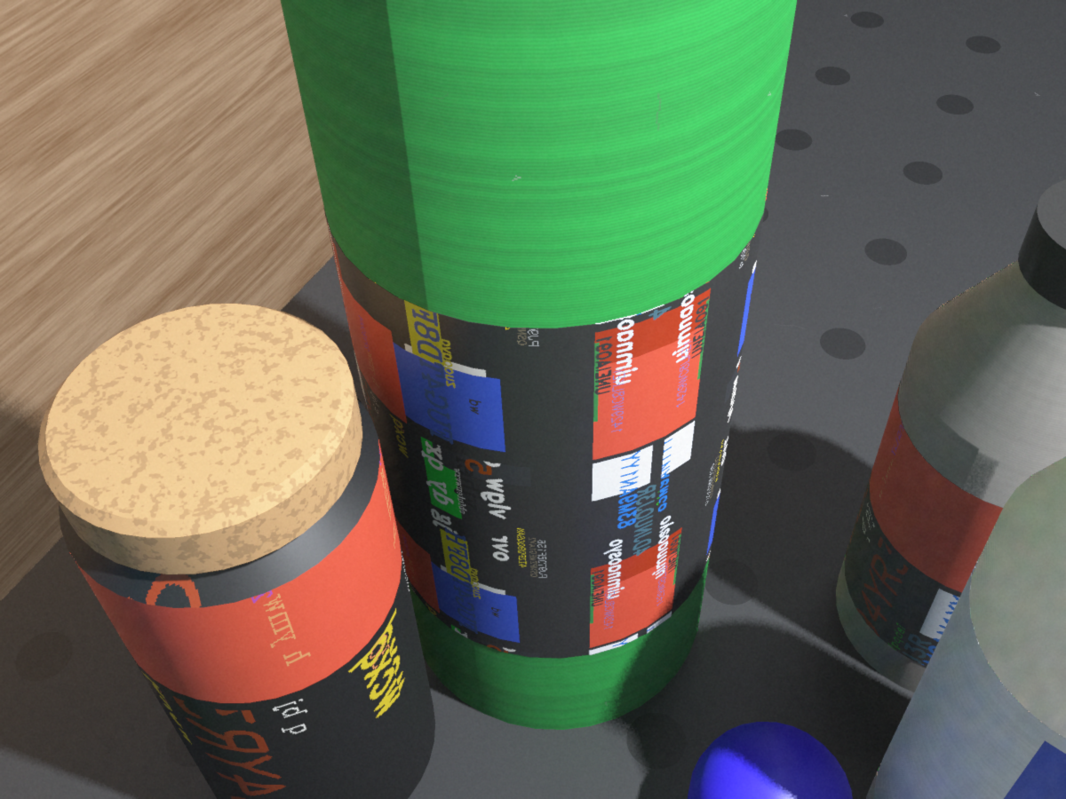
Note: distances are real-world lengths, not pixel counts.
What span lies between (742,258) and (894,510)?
103mm

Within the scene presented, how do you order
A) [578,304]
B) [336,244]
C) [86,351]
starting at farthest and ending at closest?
[86,351], [336,244], [578,304]

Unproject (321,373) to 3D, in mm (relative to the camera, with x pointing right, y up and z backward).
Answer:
(-39, 5, -206)

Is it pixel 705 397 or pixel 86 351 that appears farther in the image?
pixel 86 351

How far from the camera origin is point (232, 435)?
196mm

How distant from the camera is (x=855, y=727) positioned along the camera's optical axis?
305 mm

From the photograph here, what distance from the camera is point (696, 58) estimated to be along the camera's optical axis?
16.0 cm

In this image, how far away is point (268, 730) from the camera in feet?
0.76

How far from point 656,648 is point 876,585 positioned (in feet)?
0.20

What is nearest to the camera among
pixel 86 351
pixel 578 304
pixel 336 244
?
pixel 578 304

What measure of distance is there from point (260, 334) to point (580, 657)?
120 millimetres

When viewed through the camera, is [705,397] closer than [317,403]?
No

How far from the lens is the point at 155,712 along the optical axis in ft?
1.03

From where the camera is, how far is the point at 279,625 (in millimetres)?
206

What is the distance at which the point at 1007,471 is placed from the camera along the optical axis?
0.783 ft

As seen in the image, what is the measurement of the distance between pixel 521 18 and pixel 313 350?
0.08 m

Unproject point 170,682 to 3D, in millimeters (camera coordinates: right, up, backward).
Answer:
(-73, -57, -221)

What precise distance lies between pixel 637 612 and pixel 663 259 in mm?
113

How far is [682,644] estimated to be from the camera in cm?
30.7

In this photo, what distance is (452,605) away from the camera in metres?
0.27

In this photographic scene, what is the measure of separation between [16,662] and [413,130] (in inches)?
9.41

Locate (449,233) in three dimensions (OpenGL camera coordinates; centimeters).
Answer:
(-1.4, 2.7, -18.0)

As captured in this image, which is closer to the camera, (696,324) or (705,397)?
(696,324)
